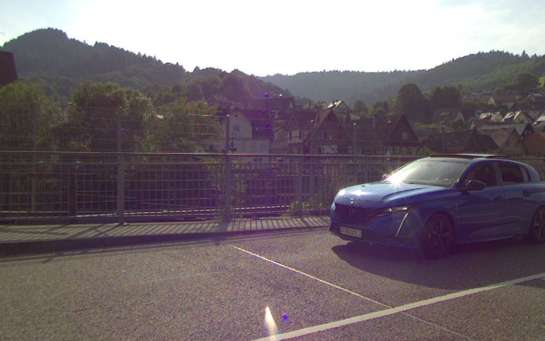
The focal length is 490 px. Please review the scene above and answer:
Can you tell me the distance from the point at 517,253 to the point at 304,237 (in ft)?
10.8

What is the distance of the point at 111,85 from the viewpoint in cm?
4723

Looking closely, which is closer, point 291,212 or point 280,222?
point 280,222

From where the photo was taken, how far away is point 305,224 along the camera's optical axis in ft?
31.7

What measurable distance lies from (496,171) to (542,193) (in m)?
1.03

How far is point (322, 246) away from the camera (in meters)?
7.40

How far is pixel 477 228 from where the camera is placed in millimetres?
7628

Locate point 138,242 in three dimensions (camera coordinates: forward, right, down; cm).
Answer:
(784, -213, 109)

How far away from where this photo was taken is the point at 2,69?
203 ft

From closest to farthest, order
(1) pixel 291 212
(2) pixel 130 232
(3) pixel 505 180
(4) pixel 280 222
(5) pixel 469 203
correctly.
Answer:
1. (5) pixel 469 203
2. (2) pixel 130 232
3. (3) pixel 505 180
4. (4) pixel 280 222
5. (1) pixel 291 212

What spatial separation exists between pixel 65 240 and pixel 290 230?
384 centimetres

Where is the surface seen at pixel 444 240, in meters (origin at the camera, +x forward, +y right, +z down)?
(7.37, 2.55, 0.99)

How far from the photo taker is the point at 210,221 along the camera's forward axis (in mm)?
10027

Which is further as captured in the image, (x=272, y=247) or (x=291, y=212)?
(x=291, y=212)

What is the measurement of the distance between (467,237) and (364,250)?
1.59 m

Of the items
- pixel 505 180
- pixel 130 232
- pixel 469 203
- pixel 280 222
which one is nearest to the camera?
pixel 469 203

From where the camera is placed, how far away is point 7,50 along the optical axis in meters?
64.7

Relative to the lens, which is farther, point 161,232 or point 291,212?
point 291,212

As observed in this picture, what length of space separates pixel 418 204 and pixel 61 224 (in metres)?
6.01

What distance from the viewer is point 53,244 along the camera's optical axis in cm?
715

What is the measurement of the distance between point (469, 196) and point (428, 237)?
872 millimetres

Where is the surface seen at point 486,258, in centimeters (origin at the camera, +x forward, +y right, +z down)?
(707, 304, 120)

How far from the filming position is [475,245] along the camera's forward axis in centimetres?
764
